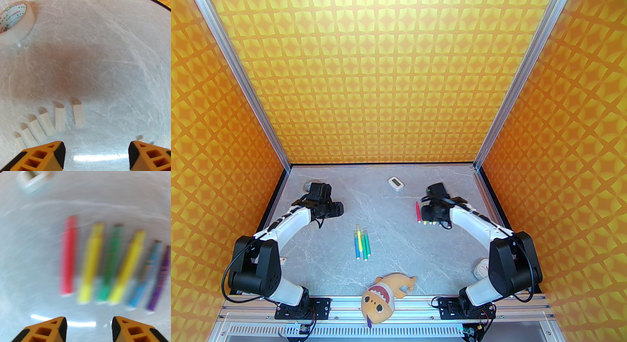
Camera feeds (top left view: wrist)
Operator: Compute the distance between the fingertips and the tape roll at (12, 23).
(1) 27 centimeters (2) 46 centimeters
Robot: 1
